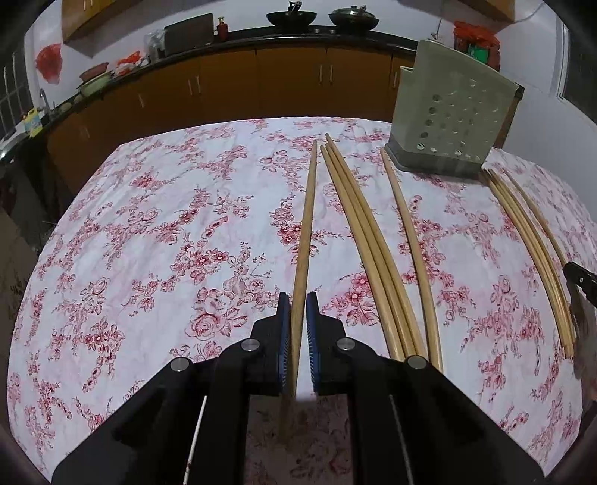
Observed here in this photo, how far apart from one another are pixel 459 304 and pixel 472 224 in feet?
0.303

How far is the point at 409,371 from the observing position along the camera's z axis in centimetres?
5.9

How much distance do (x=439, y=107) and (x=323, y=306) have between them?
0.664 ft

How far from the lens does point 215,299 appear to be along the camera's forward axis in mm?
131

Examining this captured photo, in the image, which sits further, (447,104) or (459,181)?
(459,181)

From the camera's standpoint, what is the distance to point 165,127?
1.201m

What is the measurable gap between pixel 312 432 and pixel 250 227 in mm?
140

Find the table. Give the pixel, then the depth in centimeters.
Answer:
[149,224], 17.1 centimeters

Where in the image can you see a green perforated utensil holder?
[450,112]

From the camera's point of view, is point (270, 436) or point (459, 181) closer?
point (270, 436)

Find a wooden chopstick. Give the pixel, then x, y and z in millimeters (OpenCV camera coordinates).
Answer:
[307, 224], at (7, -13, 169)

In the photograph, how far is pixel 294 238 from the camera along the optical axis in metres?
0.160

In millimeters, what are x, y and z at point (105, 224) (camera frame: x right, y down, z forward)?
(-196, -19, 174)

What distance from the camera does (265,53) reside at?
909mm

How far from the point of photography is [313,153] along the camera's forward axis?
0.234 meters

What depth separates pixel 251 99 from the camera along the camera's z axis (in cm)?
112.9

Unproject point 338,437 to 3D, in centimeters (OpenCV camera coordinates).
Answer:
(2.0, 9.6, 8.2)

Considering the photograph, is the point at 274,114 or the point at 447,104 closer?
the point at 447,104

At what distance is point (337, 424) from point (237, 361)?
0.069 m

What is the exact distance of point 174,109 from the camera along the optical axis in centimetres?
111.2
